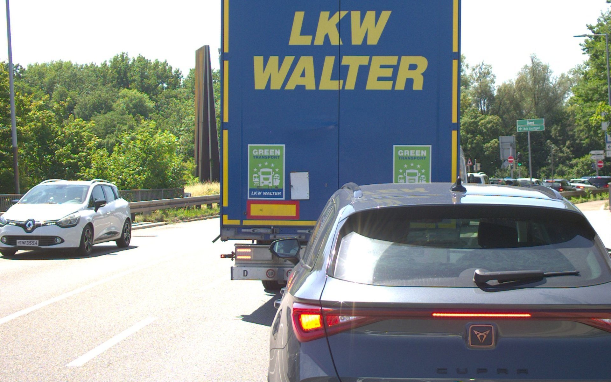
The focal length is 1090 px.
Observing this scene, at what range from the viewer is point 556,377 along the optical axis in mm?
4145

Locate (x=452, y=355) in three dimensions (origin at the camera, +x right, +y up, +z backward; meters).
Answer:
(0.57, -0.64, -4.16)

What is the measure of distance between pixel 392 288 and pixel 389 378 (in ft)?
1.27

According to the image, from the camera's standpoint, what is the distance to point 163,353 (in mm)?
9323

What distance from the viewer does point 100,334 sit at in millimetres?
10337

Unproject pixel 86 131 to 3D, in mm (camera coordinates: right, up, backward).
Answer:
(-9378, 2368, -47138)

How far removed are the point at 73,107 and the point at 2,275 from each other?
3239 centimetres

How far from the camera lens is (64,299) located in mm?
13362

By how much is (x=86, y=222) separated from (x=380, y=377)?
17.4 meters

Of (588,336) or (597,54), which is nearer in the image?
(588,336)

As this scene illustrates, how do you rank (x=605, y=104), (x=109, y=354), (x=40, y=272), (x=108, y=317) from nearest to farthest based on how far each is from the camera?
(x=109, y=354)
(x=108, y=317)
(x=40, y=272)
(x=605, y=104)

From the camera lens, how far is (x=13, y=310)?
1231cm

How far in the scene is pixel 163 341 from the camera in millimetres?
9958

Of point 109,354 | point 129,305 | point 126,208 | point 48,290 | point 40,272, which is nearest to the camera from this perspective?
point 109,354

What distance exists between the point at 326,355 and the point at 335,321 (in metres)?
0.14

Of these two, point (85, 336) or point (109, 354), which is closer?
point (109, 354)

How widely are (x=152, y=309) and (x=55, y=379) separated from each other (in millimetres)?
4274

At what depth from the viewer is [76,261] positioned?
1959cm

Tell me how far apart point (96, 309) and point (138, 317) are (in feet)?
3.43

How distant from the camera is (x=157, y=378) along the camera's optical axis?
26.9 feet

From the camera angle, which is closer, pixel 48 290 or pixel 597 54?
pixel 48 290

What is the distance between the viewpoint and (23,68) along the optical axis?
32668 millimetres

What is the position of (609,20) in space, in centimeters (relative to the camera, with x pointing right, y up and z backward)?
(2025, 1098, -7221)
